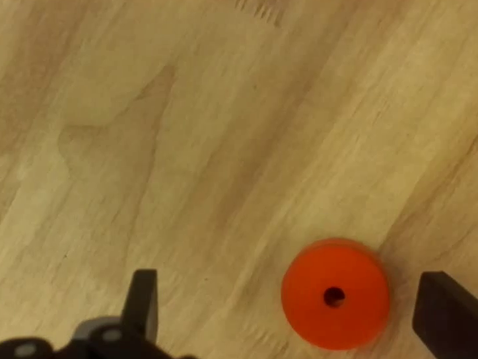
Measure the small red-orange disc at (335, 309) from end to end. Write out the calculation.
True span ≈ 3.9 cm
Edge pixels: (335, 239), (335, 349)
Apparent span = 349 − 239 = 110 px
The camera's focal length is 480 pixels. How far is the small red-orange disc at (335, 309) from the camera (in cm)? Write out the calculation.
Depth = focal length × true span ÷ apparent span = 480 × 3.9 ÷ 110 = 17.0 cm
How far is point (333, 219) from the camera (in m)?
0.188
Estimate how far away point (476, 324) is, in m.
0.127
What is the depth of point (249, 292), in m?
0.195
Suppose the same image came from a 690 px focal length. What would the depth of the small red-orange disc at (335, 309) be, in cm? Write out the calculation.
Depth = focal length × true span ÷ apparent span = 690 × 3.9 ÷ 110 = 24.5 cm
